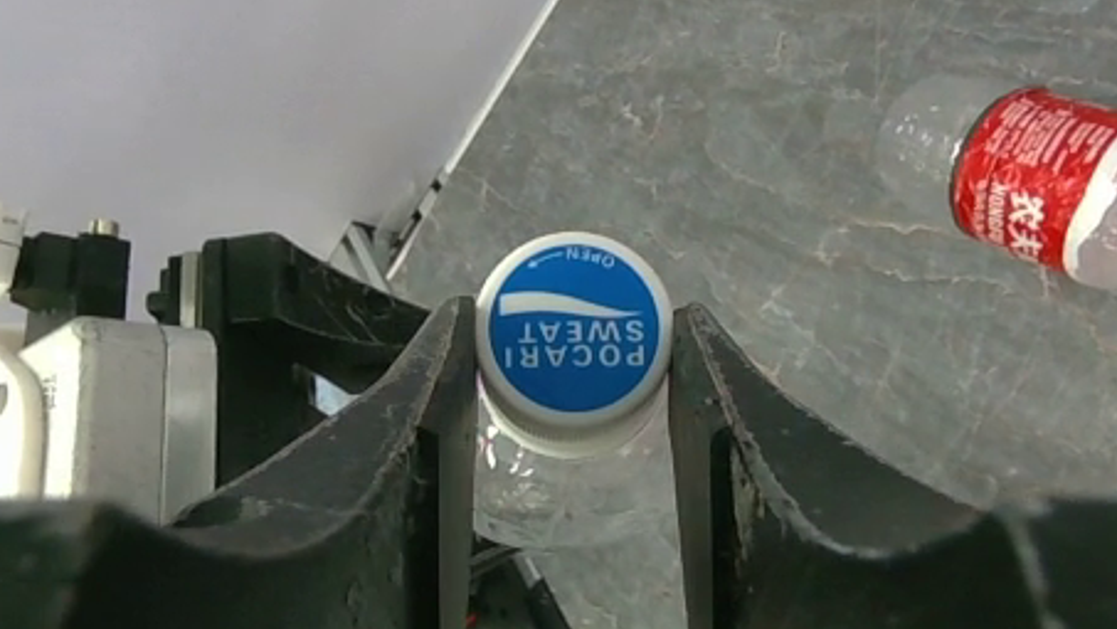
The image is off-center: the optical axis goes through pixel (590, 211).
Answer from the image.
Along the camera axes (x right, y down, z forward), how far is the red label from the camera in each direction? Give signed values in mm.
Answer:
(156, -18, 341)
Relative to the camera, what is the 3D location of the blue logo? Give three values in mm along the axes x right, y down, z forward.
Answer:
(-2, 15, 134)
